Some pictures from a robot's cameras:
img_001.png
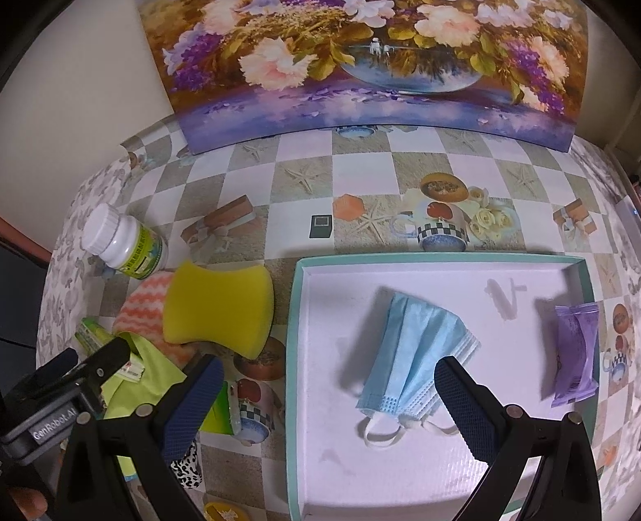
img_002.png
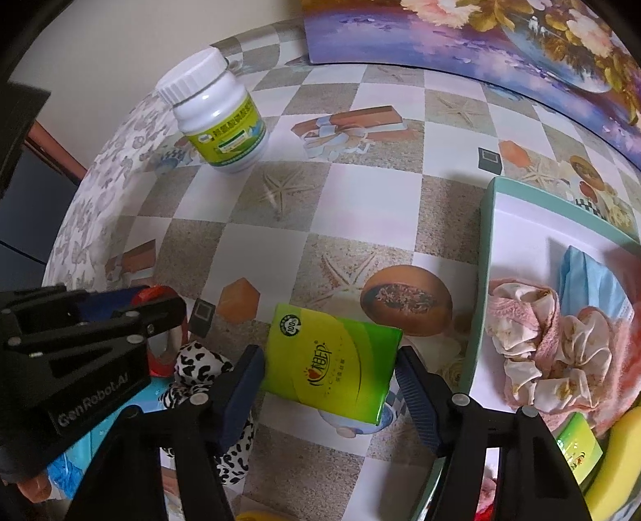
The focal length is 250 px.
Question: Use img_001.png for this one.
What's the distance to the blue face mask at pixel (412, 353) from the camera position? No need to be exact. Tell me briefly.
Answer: 0.16 m, roughly.

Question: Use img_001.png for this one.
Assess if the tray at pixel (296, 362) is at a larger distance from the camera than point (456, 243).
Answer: No

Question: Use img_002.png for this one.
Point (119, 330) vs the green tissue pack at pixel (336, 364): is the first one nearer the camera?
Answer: Yes

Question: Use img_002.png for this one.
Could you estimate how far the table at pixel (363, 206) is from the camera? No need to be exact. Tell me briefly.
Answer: 0.16 m, roughly.

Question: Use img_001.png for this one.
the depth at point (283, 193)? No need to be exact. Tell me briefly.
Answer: I'd say 0.26 m.

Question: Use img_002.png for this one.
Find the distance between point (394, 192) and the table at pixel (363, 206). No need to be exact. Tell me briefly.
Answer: About 0.02 m apart.

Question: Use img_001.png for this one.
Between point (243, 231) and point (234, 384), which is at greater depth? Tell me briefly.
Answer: Point (243, 231).

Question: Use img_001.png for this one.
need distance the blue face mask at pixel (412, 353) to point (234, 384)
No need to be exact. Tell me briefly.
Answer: They're about 0.15 m apart.

